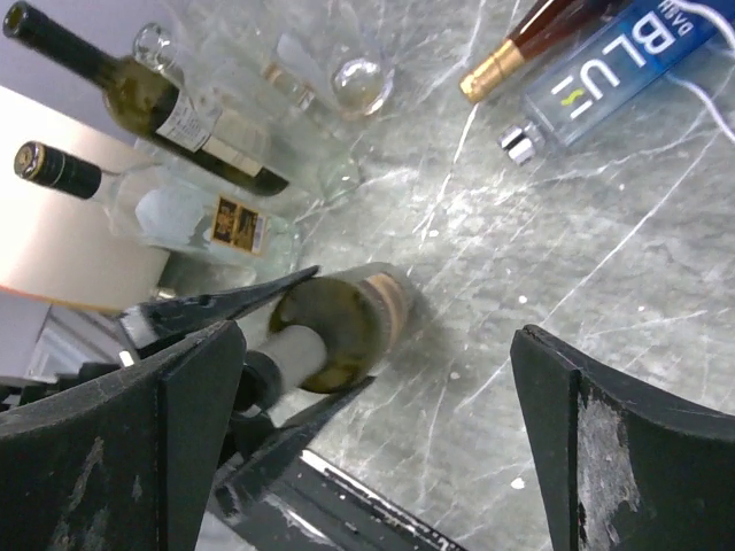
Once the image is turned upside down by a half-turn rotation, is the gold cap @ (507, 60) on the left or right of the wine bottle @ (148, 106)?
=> left
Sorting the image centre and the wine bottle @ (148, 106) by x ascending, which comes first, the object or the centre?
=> the object
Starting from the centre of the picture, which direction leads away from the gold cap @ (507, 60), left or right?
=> left
